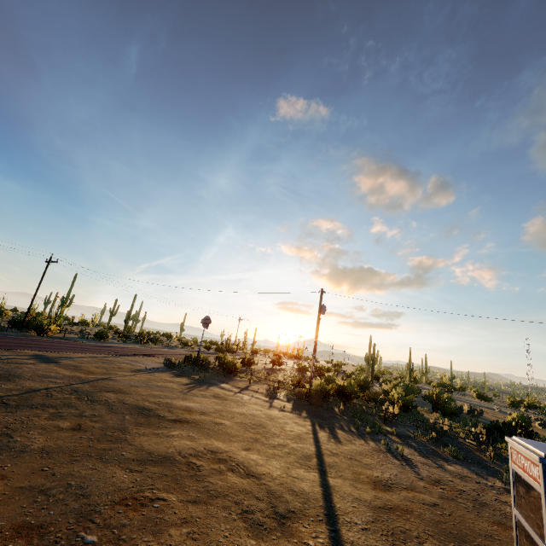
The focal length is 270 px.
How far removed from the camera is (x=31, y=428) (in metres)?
7.33

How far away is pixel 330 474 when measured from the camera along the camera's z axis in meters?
7.92

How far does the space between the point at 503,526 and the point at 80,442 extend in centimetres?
1095

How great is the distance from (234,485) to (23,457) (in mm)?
4675

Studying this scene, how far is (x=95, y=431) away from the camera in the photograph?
7902mm

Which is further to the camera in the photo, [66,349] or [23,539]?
[66,349]

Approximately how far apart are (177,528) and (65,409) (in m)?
6.89

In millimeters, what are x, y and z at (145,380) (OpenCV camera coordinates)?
(-7227, 6067, 15469)

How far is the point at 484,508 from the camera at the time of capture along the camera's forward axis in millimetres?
7590

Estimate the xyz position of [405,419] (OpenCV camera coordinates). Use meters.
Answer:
(8.90, 9.81, 18.31)

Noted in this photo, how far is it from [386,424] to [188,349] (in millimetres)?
37528

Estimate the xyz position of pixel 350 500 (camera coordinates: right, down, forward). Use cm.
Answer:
(188, 554, 665)

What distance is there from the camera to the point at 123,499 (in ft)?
16.9

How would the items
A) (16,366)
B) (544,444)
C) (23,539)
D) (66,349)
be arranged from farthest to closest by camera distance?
(66,349)
(16,366)
(23,539)
(544,444)

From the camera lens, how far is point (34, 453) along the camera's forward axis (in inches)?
245

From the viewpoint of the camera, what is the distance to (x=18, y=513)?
4.41m

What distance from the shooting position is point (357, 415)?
16531 mm

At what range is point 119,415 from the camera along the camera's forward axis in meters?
9.45

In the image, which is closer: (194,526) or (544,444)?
(544,444)

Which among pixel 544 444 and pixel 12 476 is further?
pixel 12 476

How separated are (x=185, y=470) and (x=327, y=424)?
8.96 metres

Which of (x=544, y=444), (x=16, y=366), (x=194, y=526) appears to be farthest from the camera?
(x=16, y=366)

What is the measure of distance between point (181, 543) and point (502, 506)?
9.32 metres
